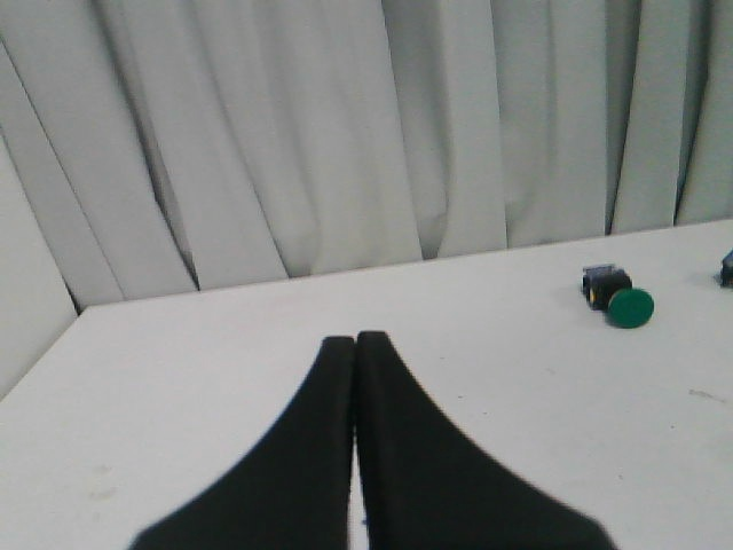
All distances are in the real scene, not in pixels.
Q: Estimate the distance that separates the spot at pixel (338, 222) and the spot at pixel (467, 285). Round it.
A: 0.17 metres.
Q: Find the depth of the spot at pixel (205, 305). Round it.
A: 0.67 metres.
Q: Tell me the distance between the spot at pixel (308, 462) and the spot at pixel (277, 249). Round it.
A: 0.62 metres.
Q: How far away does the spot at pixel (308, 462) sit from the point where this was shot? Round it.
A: 0.08 metres.
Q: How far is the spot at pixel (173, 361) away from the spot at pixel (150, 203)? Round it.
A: 0.19 metres.
